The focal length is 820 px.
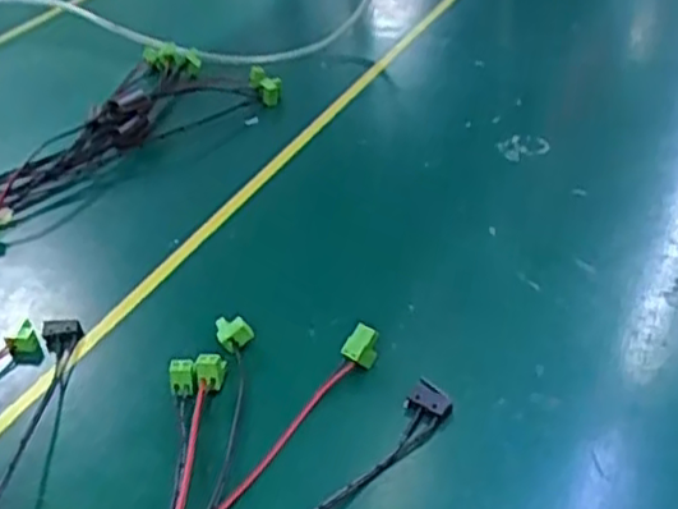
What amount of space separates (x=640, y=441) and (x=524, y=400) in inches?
2.10

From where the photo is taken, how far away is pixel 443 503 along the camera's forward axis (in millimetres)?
343

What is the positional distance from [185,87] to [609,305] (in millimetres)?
455

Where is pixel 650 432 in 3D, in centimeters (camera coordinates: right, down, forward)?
(13.6, 7.8, 36.3)

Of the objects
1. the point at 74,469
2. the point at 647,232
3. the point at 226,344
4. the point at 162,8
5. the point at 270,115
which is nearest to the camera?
the point at 74,469

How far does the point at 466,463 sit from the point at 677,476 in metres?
0.086

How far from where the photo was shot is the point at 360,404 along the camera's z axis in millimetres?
404

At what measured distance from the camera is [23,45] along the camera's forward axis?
0.876 metres

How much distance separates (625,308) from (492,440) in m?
0.116

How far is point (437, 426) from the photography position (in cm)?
37.6

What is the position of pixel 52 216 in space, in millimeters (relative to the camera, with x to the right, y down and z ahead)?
(-202, -27, 577)

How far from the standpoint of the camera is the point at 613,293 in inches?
17.38

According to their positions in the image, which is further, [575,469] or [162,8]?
[162,8]

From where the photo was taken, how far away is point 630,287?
447 millimetres

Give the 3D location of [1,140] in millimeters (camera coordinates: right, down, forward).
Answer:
(-392, -133, 948)

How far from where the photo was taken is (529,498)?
34.3 centimetres

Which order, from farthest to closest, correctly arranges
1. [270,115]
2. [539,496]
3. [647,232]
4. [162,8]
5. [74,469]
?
[162,8] → [270,115] → [647,232] → [74,469] → [539,496]

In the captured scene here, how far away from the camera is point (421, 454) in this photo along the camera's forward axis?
1.193 ft

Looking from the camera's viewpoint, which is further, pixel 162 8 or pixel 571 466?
pixel 162 8

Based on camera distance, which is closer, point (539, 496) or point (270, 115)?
point (539, 496)

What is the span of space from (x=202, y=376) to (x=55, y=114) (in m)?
0.606

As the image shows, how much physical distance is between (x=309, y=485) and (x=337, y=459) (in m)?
0.021

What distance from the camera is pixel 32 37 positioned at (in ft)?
2.850
